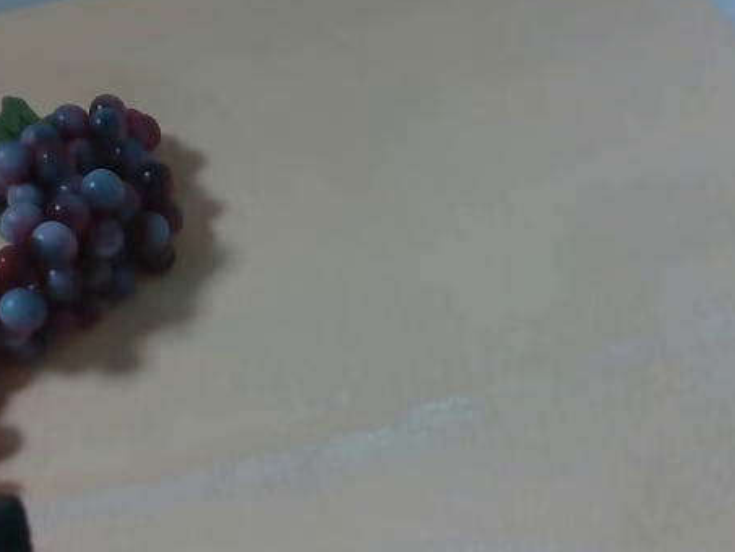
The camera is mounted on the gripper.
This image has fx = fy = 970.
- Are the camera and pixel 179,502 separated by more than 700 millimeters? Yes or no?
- no
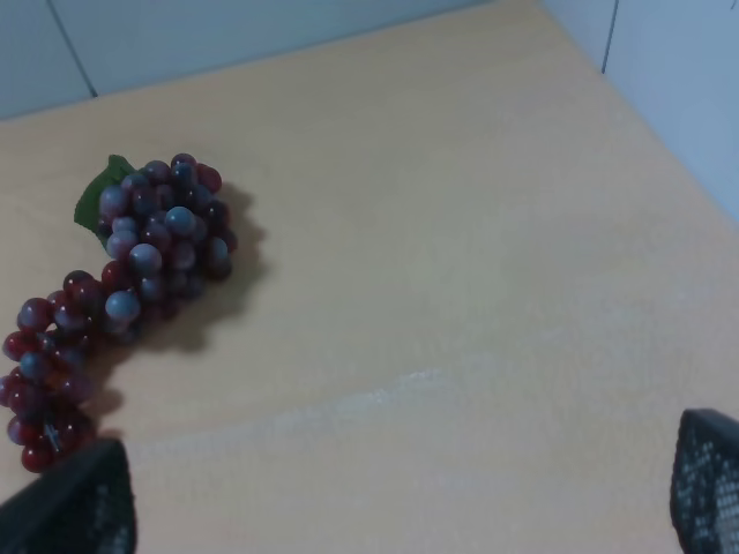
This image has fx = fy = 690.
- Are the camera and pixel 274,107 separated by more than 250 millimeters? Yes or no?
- yes
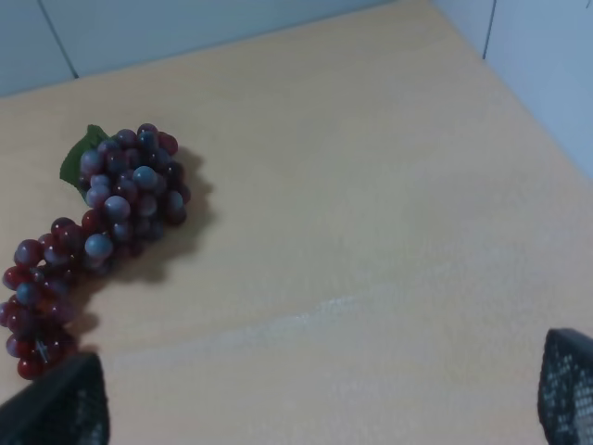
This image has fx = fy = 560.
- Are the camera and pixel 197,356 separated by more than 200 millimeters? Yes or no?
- yes
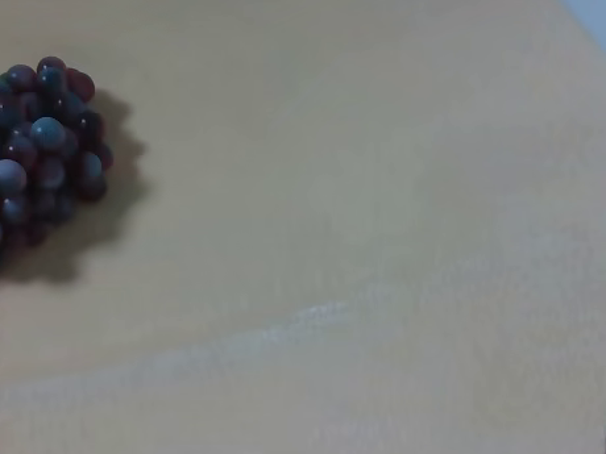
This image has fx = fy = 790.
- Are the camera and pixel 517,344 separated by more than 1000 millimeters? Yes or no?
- no
